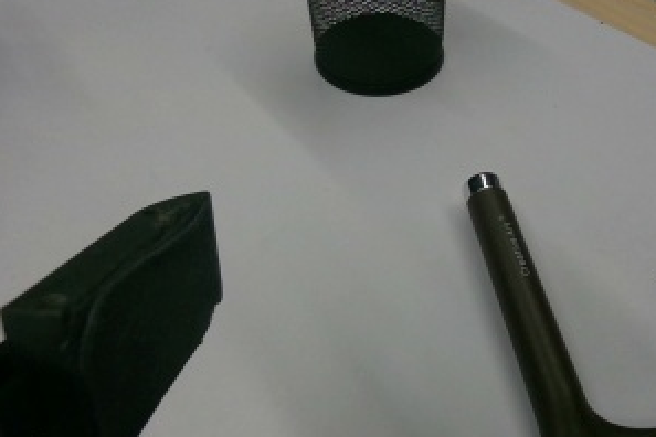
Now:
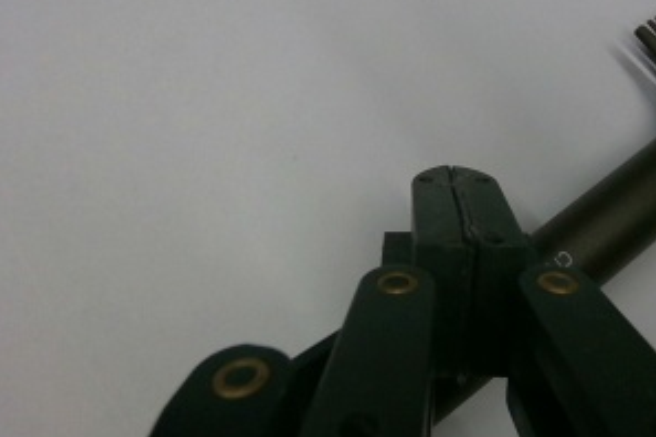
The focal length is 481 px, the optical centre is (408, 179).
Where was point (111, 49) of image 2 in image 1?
hidden
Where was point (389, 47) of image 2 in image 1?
[348, 311]
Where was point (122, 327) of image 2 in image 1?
out of view
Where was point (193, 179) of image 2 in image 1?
[199, 423]
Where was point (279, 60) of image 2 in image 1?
[270, 325]
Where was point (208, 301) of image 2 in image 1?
out of view
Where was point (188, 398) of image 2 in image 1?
on the gripper
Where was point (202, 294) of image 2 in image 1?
out of view
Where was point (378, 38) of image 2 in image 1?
[341, 305]
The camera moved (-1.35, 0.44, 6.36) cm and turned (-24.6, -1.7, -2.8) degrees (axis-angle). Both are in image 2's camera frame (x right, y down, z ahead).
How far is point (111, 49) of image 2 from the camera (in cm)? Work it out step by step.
Match in image 1: hidden, so can't triangulate
Depth ≈ 13.8 cm
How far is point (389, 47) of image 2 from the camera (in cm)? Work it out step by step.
Match in image 1: (348, 311)
Lens distortion: small
With the camera's turn undone = (348, 311) rotated by (24.6, 1.7, 2.8) degrees = (363, 98)
Shift in y = 98 - 47 = 51 px
Pixels from centre = 98 - 179 = -81 px
Depth = (focal length · move down - pixels from centre · move ahead) / shift = (481 · 0.44 - (-81) · 6.36) / 51 = (211.64 - (-515.16)) / 51 = 726.8 / 51 = 14.3 cm
